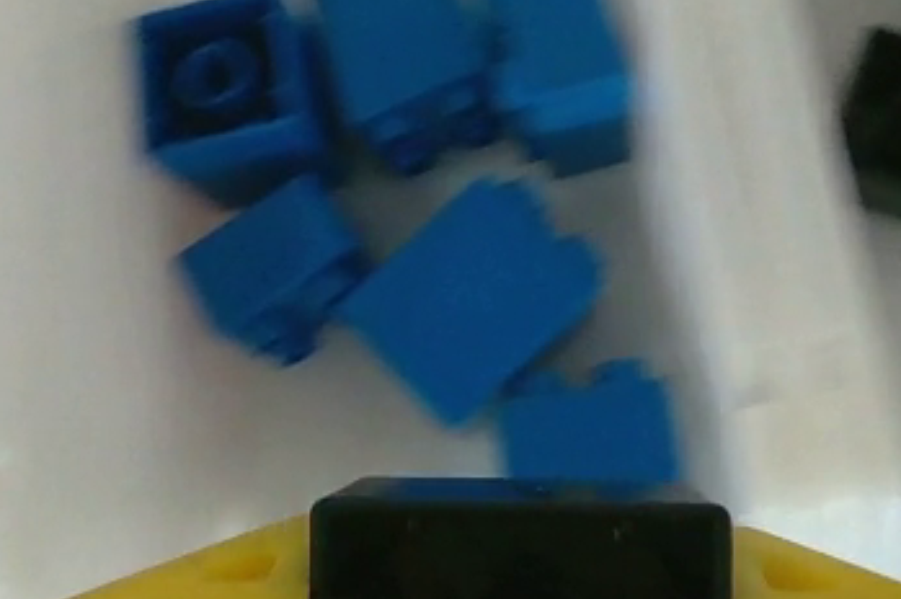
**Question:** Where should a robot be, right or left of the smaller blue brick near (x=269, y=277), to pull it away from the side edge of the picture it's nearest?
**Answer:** Right.

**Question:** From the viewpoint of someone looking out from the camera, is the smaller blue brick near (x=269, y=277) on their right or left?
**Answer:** Left.

